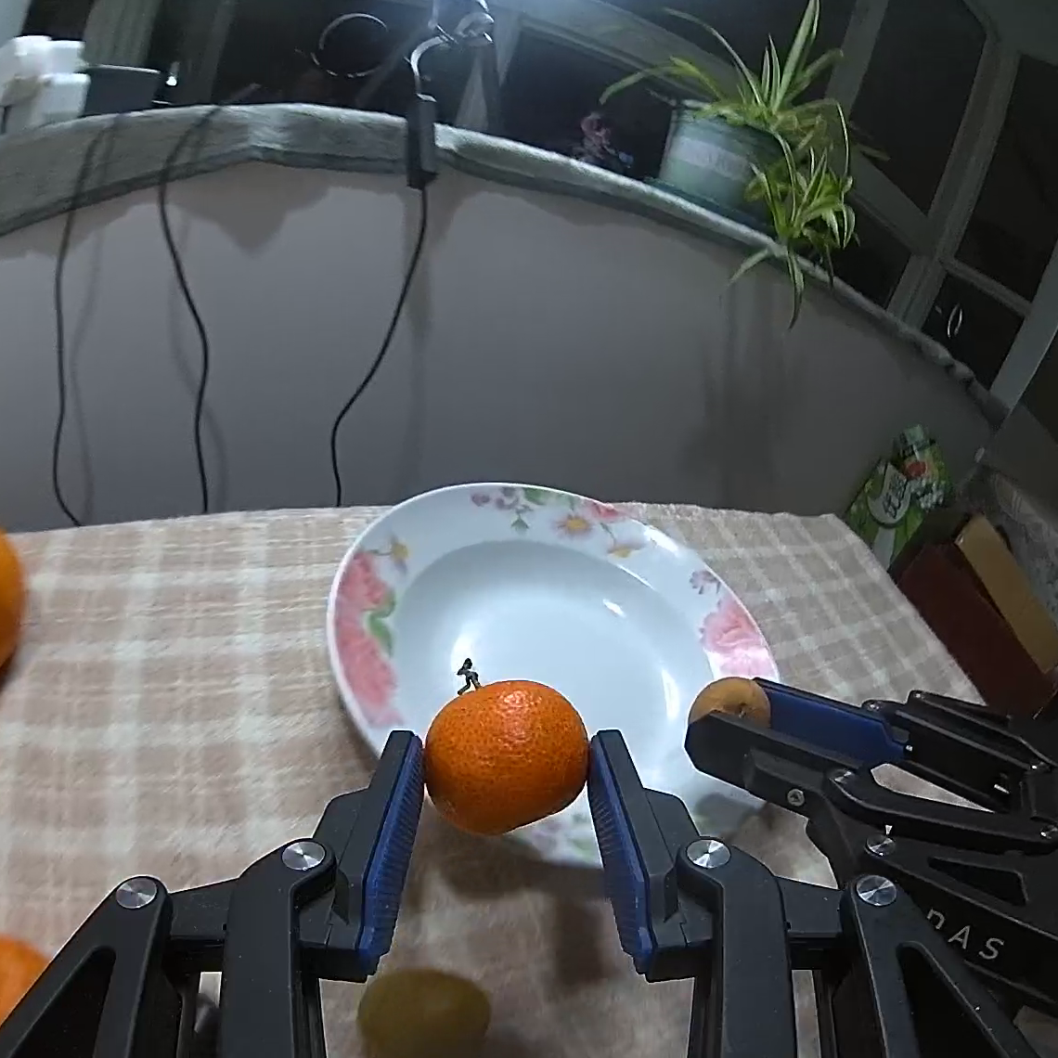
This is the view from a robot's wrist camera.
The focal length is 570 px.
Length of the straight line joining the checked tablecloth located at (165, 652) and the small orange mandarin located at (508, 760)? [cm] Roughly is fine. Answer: It comes to 15 centimeters.
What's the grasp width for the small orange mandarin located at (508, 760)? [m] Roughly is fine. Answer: Maybe 0.03 meters.
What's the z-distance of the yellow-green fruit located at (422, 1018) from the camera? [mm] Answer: The yellow-green fruit located at (422, 1018) sits about 106 millimeters away.
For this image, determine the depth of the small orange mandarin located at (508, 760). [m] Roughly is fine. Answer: I'd say 0.11 meters.
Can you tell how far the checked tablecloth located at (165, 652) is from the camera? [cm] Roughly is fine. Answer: 18 centimeters or so.
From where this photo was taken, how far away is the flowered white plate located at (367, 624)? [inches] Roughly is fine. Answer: The flowered white plate located at (367, 624) sits about 7 inches away.
